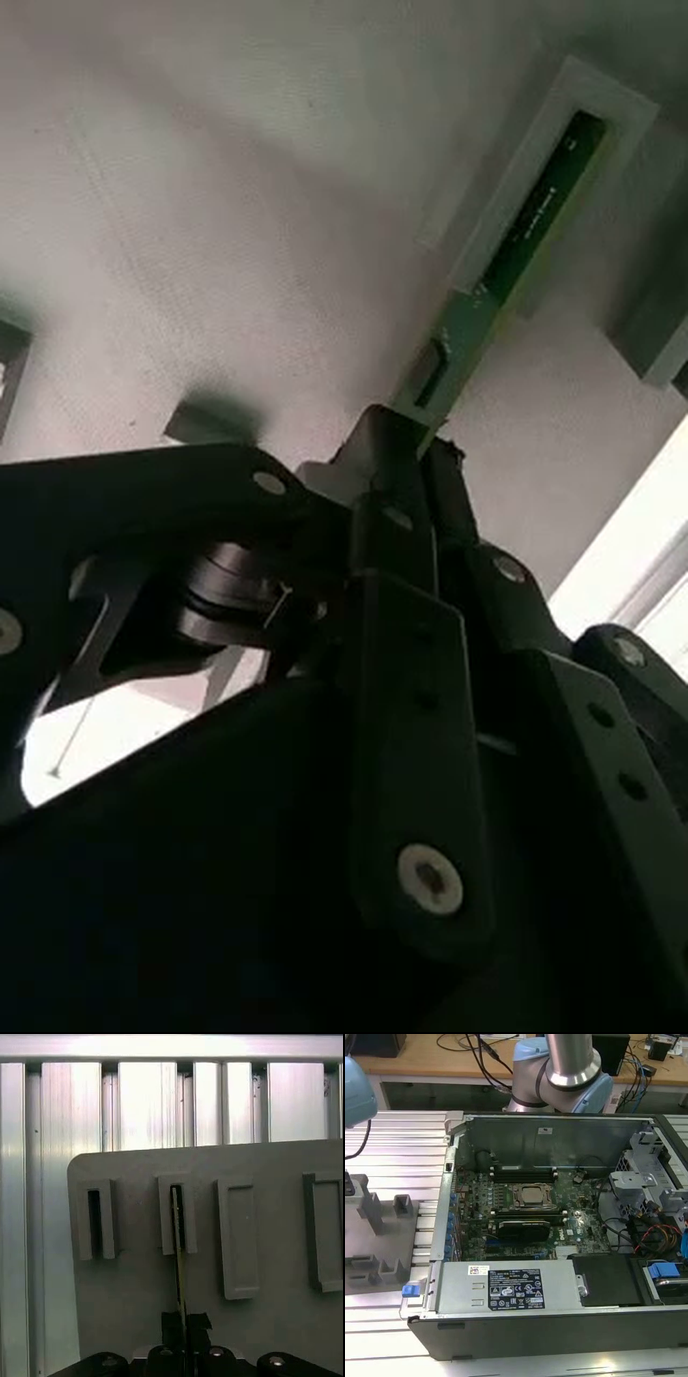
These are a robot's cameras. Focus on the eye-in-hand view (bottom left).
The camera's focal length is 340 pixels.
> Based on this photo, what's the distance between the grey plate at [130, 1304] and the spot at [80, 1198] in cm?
6.0
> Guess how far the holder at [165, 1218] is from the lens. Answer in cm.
15.9
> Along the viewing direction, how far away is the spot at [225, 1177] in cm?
16.5
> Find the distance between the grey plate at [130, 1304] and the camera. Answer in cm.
17.3
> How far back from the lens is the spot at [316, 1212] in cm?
17.0
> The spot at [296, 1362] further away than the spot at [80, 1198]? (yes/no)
No
